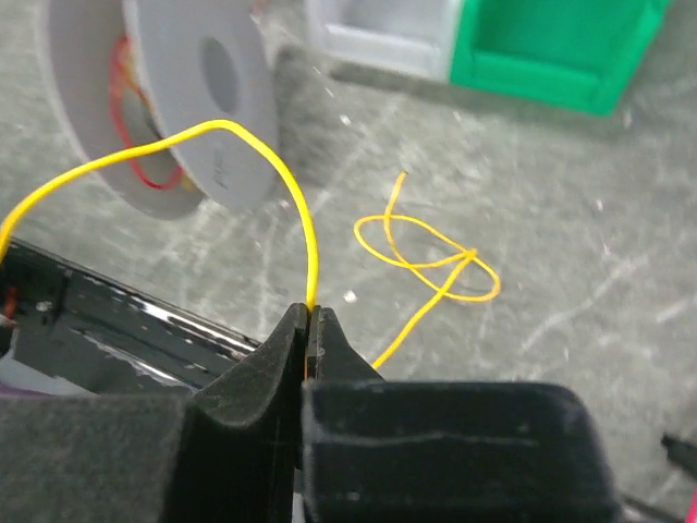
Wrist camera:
Depth check: which is nearer the camera, the spot at x=259, y=389 or the spot at x=17, y=281? The spot at x=259, y=389.
Can you tell if the spot at x=466, y=340 is closer to the camera than the spot at x=195, y=22? Reply YES or NO. NO.
How far is it from the spot at x=543, y=121 over to the spot at x=17, y=281? 56.4 cm.
i need the depth for the spot at x=452, y=184 40.6 cm.
